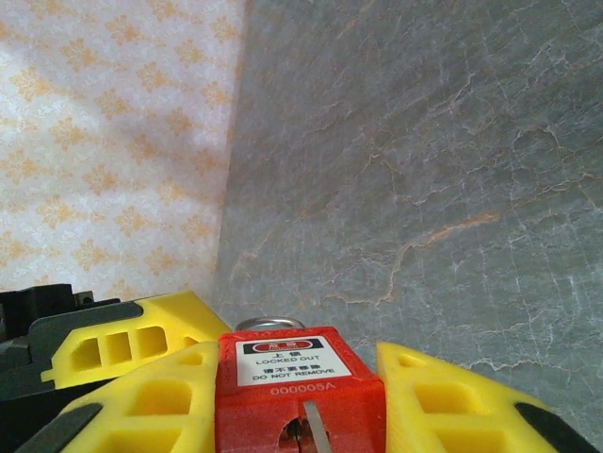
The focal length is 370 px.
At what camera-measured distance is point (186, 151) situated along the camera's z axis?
2.469ft

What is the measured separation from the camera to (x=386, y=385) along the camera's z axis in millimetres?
75

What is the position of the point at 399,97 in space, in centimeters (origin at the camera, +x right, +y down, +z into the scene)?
(7.8, -10.4, 30.5)

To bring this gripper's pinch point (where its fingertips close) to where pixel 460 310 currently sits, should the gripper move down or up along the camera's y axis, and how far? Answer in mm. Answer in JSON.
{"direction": "down", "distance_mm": 20}

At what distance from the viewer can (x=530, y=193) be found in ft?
0.66

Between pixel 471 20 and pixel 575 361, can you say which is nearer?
pixel 575 361

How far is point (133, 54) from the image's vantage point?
698mm

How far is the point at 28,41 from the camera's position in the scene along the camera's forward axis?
0.62m

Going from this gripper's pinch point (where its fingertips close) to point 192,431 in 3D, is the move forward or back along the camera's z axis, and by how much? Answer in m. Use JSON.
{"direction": "back", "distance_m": 0.036}

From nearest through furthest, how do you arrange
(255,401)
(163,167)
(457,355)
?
1. (255,401)
2. (457,355)
3. (163,167)

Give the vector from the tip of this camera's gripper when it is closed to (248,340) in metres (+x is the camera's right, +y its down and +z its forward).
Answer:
(-0.015, -0.004, 0.003)

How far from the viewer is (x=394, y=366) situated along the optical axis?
0.08m

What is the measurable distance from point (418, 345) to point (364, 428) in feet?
0.65

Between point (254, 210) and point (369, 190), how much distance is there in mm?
275

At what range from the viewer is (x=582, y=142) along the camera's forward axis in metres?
0.18

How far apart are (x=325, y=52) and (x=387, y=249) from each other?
0.26 metres

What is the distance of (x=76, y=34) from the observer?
65.3 cm

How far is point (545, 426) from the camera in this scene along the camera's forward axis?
57 mm

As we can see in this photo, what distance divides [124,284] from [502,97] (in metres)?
0.70

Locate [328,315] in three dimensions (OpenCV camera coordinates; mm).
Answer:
(22, 90, 359)

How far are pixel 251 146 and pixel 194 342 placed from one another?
1.669 feet

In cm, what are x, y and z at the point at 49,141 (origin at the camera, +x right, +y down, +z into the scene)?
(-44.9, -14.4, 63.9)

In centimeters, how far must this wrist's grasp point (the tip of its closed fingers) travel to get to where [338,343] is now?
1.0

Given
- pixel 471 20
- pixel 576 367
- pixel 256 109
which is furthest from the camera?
pixel 256 109

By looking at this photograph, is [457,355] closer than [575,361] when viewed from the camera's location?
No

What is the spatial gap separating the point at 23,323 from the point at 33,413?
0.04m

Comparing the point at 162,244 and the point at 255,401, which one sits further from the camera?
the point at 162,244
